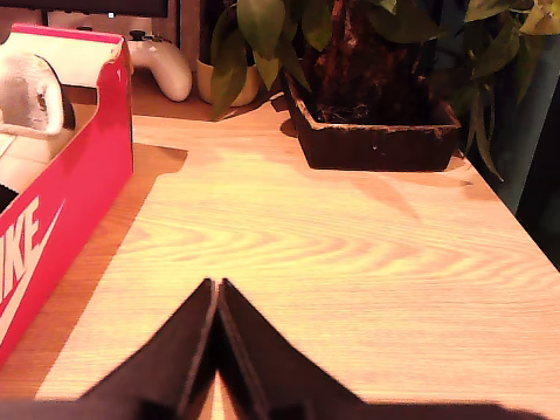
> After rotating the frame by 180°, which direction from the white game controller, left or right, would you look to find the potted plant?
Left
> If this photo were mirrored left-to-right, would the potted plant appear on the left or right of the white game controller?
Left
